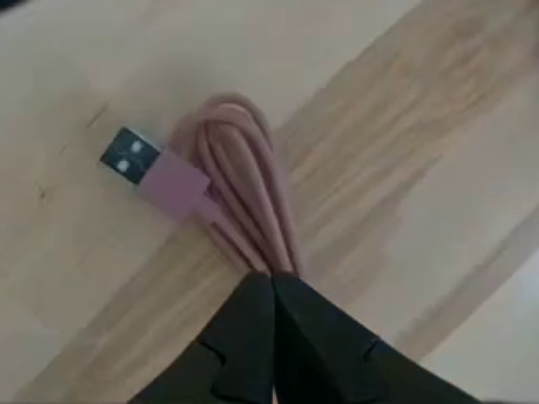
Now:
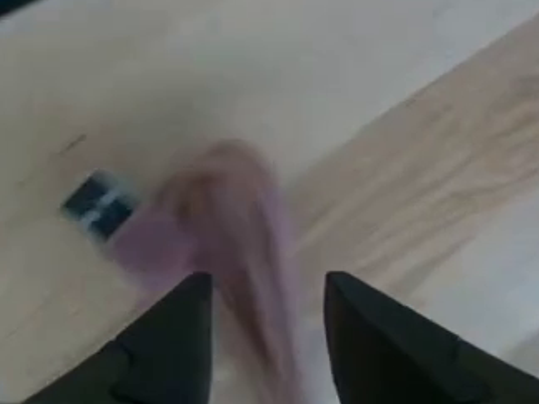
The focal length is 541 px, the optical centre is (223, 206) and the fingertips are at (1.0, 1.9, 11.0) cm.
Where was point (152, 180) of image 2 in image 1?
[166, 131]
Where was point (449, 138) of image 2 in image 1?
[404, 78]
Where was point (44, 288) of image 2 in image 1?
[94, 231]
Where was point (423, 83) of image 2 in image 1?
[378, 34]
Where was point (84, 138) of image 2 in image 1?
[107, 106]
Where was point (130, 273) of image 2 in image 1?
[161, 210]
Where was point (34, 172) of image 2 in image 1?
[73, 134]
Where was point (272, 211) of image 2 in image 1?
[267, 149]
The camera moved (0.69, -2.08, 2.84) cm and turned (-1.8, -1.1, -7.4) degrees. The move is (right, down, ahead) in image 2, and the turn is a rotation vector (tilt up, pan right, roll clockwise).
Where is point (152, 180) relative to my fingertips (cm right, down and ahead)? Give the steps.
Match in image 1: (166, 131)
Lens distortion: small
Corrected for the turn = (166, 131) rotated by (1.8, 1.1, 7.4) degrees = (187, 108)
Parallax in y = 108 - 180 = -72 px
Pixels from centre = 108 - 206 = -98 px
Depth = (focal length × move down - pixels from centre × move ahead) / parallax = (541 × (-2.08) - (-98) × 2.84) / (-72) = (-1125.28 - (-278.32)) / (-72) = -846.96 / (-72) = 11.8 cm
Right of the camera = (x - centre x) × depth / focal length = (152 - 223) × 11.8 / 541 = -1.5 cm
Down from the camera = (y - centre y) × depth / focal length = (180 - 206) × 11.8 / 541 = -0.6 cm
From the fingertips = (right, down, depth) - fingertips = (-1.5, -0.6, 11.8) - (1.0, 1.9, 11.0) = (-2.5, -2.5, 0.8) cm
Is that point where the fingertips would close? no
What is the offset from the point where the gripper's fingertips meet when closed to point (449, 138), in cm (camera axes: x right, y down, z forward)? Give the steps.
Match in image 1: (404, 78)
Lens distortion: small
Corrected for the turn = (404, 78) rotated by (1.8, 1.1, 7.4) degrees = (433, 85)
Parallax in y = 85 - 138 = -53 px
Pixels from centre = 85 - 206 = -121 px
Depth = (focal length × move down - pixels from centre × move ahead) / parallax = (541 × (-2.08) - (-121) × 2.84) / (-53) = (-1125.28 - (-343.64)) / (-53) = -781.64 / (-53) = 14.7 cm
Right of the camera = (x - centre x) × depth / focal length = (449 - 223) × 14.7 / 541 = 6.1 cm
Down from the camera = (y - centre y) × depth / focal length = (138 - 206) × 14.7 / 541 = -1.8 cm
From the fingertips = (right, down, depth) - fingertips = (6.1, -1.8, 14.7) - (1.0, 1.9, 11.0) = (5.1, -3.7, 3.7) cm
Is that point where the fingertips would close? no
